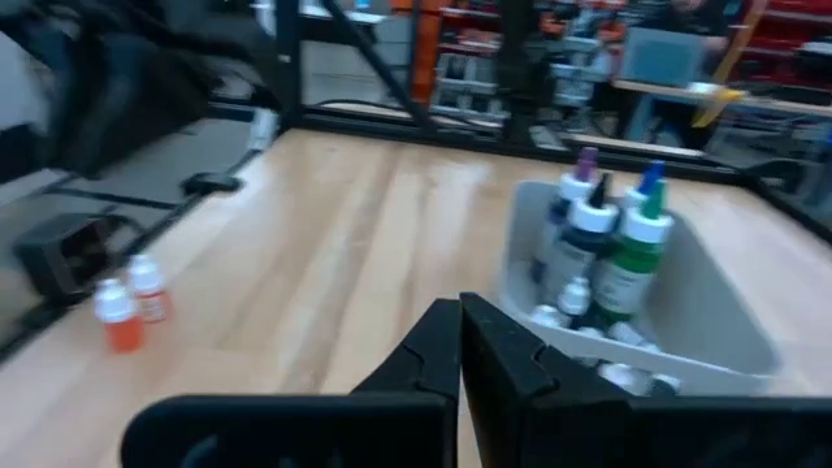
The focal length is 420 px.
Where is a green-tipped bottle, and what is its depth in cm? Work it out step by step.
Position in the image: (628, 271)
Opposite edges: (606, 320), (665, 183)
Size in the image = sqrt((665 - 606)^2 + (320 - 183)^2) = 149 px
Physical size ≈ 10.4 cm
Distance from the camera = focal length * physical size / size in the image = 420 * 10.4 / 149 = 29.3 cm
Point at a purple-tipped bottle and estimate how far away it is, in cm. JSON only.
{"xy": [576, 183], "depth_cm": 32.2}
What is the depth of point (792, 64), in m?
3.039
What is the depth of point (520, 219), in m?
0.369
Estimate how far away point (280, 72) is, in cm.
23.6
